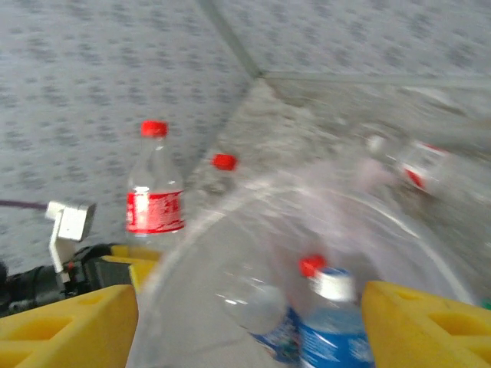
Operator: If the red-capped bottle @ (156, 184) were slid straight toward the blue-capped bottle @ (333, 336), would it move left or right across the image?
Robot: right
Operator: If I nudge the blue-capped bottle @ (333, 336) away from the red-capped bottle @ (156, 184), which way does it travel in the photo, right or left?
Robot: right
Operator: Pulling a blind down over this picture from the top, which disappears first: the red-capped bottle @ (156, 184) or the blue-capped bottle @ (333, 336)?
Robot: the red-capped bottle
